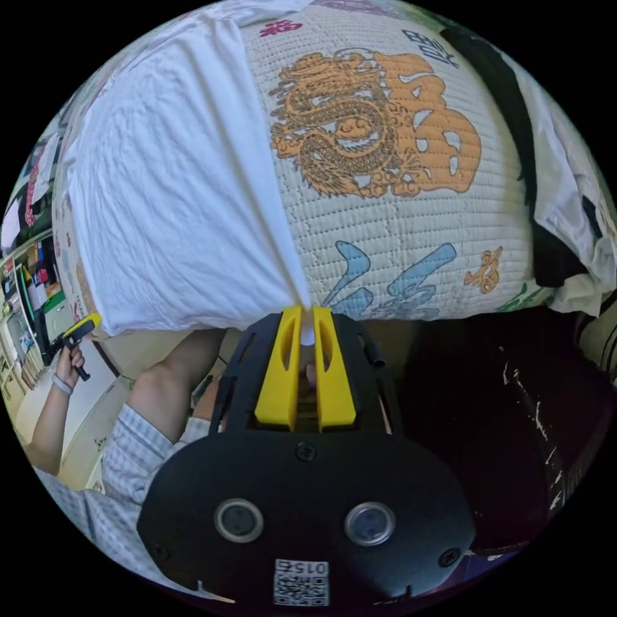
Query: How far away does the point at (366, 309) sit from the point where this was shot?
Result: around 0.198 meters
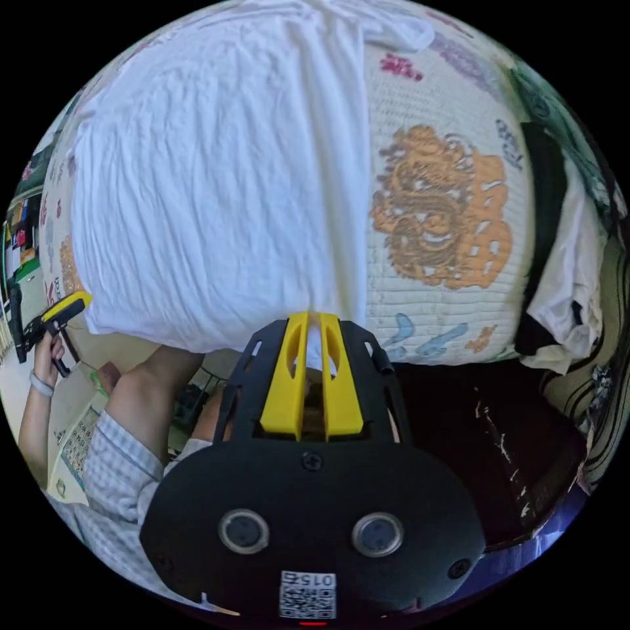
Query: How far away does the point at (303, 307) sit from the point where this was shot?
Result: around 0.208 meters
